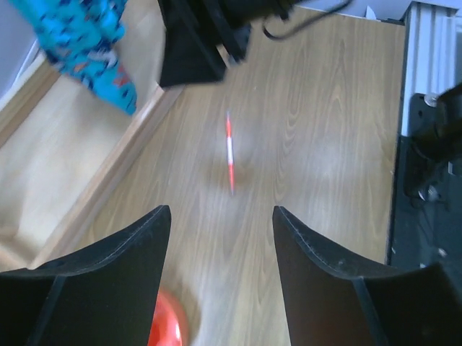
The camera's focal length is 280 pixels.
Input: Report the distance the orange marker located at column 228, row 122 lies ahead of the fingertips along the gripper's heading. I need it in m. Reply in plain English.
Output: Measured along the approach axis, the fingertips are short of the orange marker located at column 228, row 122 by 0.324m.
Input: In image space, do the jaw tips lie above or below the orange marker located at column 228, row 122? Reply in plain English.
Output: In the picture, the jaw tips are below the orange marker located at column 228, row 122.
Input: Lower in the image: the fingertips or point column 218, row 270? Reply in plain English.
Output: Point column 218, row 270 is lower in the image.
